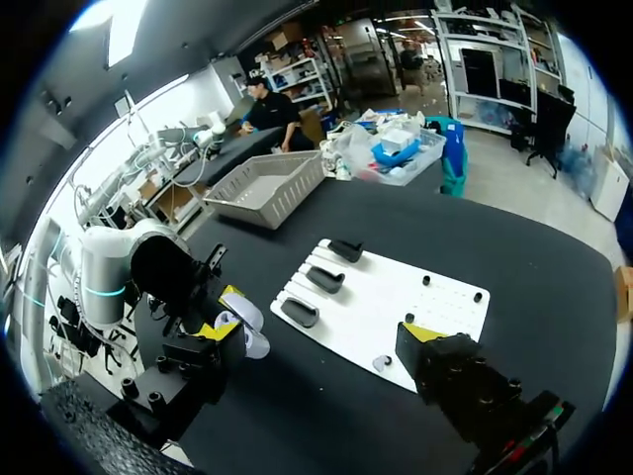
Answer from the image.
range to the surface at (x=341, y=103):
2.945 metres
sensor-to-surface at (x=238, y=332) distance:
0.093 metres
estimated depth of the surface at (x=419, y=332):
0.087 metres
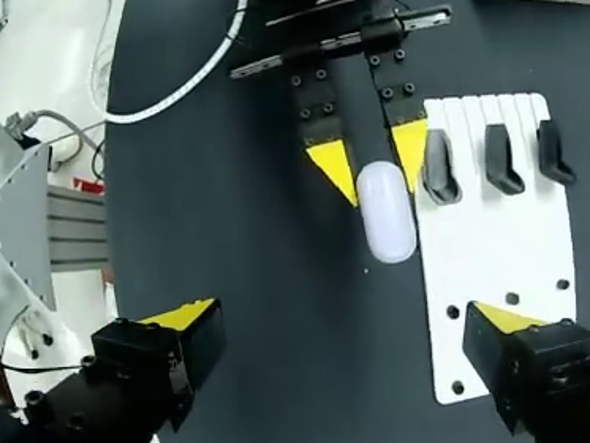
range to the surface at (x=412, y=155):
0.154 metres
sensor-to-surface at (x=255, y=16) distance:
0.334 metres
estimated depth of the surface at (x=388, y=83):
0.157 metres
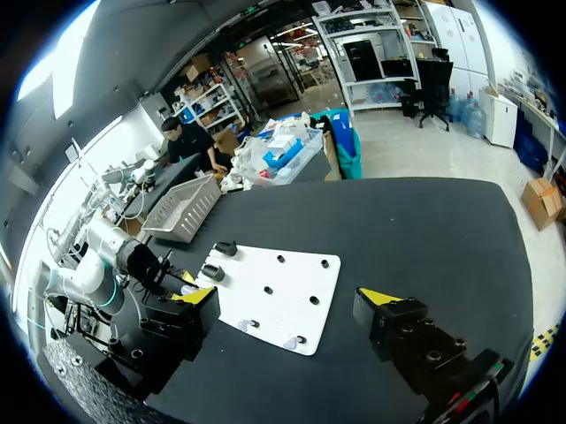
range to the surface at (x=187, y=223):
0.495 metres
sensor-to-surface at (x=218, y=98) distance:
2.913 metres
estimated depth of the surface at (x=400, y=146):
1.610 metres
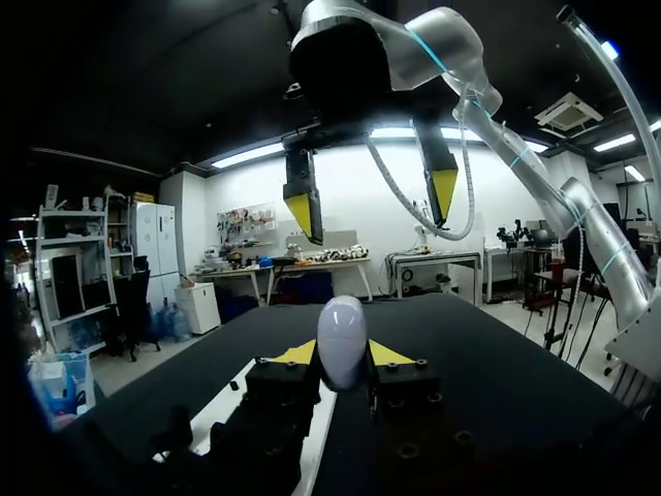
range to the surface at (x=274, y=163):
3.193 metres
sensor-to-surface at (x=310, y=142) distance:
0.160 metres
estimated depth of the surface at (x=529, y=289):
2.176 metres
